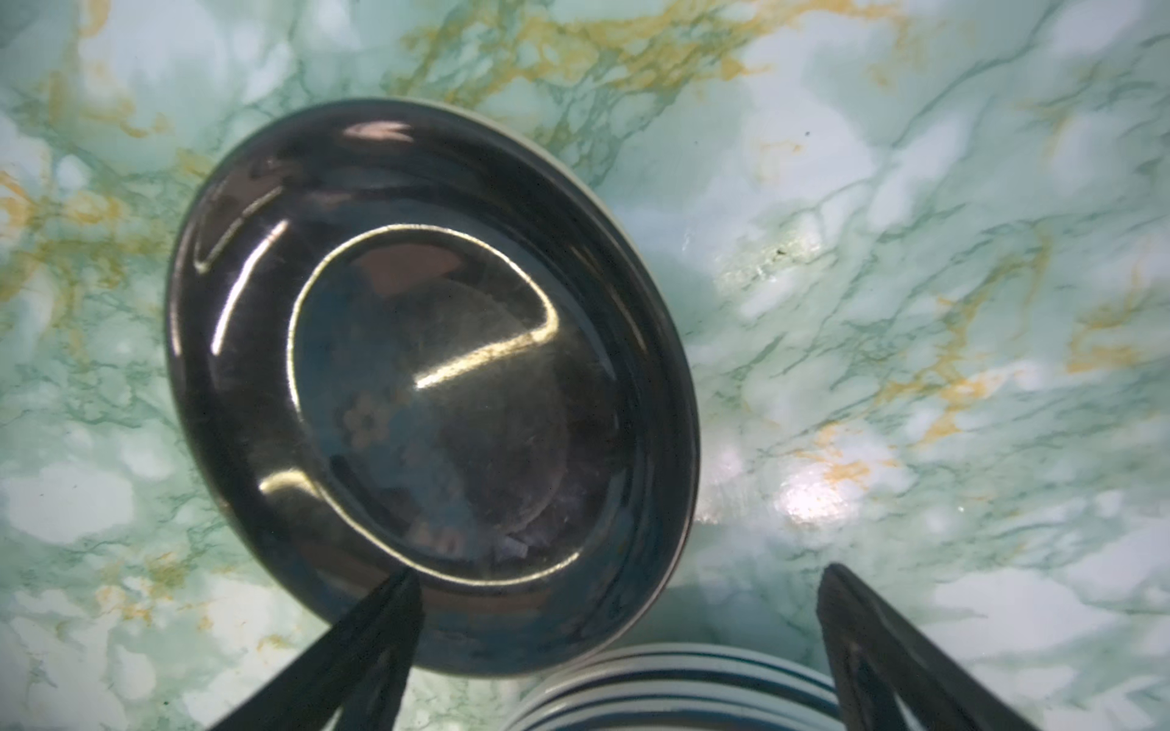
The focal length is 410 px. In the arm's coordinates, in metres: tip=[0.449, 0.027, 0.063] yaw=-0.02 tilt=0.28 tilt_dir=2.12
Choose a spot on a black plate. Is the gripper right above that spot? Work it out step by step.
Black plate: at (431, 379)
Going straight down, the gripper lands at: (621, 545)
Gap right in the picture ≈ -0.056 m
Gap up in the picture ≈ 0.038 m
Picture right, in the arm's axes = (cos(yaw), sin(yaw)) = (cos(-0.02), sin(-0.02)) = (1.000, -0.020)
Picture up, in the arm's axes = (-sin(yaw), cos(yaw)) = (0.020, 1.000)
Move = gap right × picture right + gap up × picture up = -0.056 × (1.000, -0.020) + 0.038 × (0.020, 1.000) = (-0.055, 0.039) m
New position = tip + move = (0.449, 0.027) + (-0.055, 0.039) = (0.394, 0.066) m
Length of the move = √((-0.055)² + 0.039²) = 0.067 m
Lined up (within 0.02 m)? 0.067 ≥ 0.02, so no
